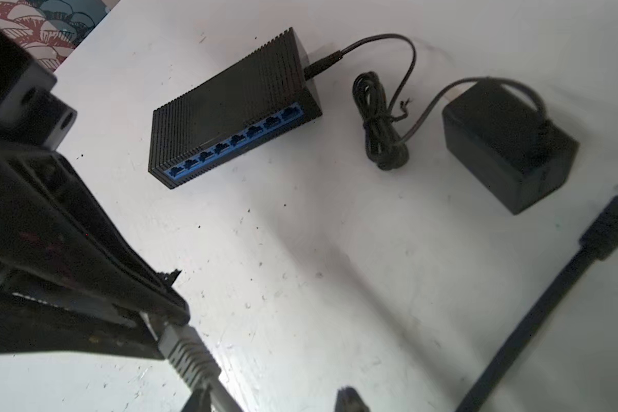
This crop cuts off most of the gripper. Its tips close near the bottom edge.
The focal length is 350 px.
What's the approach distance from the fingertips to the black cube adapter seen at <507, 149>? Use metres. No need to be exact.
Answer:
0.08 metres.
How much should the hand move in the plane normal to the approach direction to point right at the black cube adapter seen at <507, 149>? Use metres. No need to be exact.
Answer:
It's 0.10 metres to the right and 0.04 metres up in the gripper's frame.
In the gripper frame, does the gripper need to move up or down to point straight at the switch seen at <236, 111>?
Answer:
For pointing at the switch seen at <236, 111>, the required vertical shift in the gripper's frame is up.
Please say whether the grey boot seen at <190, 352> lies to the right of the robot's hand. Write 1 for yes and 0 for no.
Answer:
0
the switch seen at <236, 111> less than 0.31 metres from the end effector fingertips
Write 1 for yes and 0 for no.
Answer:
1
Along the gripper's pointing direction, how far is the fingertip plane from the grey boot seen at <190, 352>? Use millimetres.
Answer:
21 millimetres ahead.
